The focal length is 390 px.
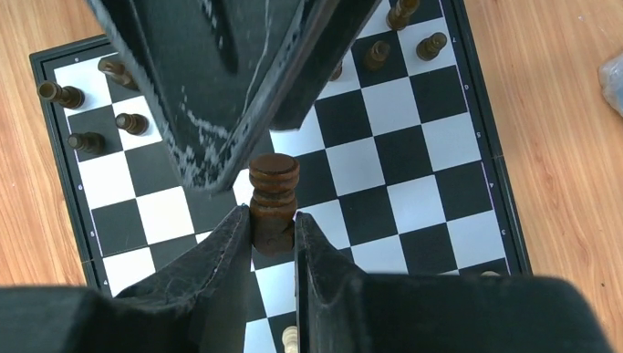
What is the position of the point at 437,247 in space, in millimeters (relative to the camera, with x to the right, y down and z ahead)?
(90, 51, 288)

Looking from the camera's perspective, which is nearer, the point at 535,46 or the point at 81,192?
the point at 81,192

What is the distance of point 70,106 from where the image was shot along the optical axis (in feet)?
0.882

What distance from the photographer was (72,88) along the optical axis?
26.9 centimetres

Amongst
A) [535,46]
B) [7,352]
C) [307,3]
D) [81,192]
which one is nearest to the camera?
[7,352]

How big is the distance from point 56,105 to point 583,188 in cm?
40.4

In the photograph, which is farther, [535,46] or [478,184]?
[535,46]

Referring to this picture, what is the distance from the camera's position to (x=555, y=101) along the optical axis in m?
0.310

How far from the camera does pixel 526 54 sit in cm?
30.8

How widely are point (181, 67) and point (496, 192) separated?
0.265 m

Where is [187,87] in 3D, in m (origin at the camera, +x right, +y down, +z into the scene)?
(-0.027, -0.019, 0.083)

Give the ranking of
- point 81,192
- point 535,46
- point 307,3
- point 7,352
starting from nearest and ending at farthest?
point 7,352 < point 307,3 < point 81,192 < point 535,46

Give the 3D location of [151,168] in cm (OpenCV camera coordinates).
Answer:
(-11.6, -0.6, 27.8)

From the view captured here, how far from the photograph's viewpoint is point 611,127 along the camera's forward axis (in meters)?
0.312

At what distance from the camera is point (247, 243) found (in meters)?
0.106

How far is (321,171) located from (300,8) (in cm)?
21.9

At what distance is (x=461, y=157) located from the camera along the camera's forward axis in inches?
11.31

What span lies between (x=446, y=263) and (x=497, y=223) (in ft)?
0.154

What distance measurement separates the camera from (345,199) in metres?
0.284

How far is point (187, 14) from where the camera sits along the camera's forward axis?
0.244 feet

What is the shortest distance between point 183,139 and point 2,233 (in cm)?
30.2

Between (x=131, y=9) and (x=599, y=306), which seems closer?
(x=131, y=9)

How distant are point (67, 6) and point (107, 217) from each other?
17.0 cm
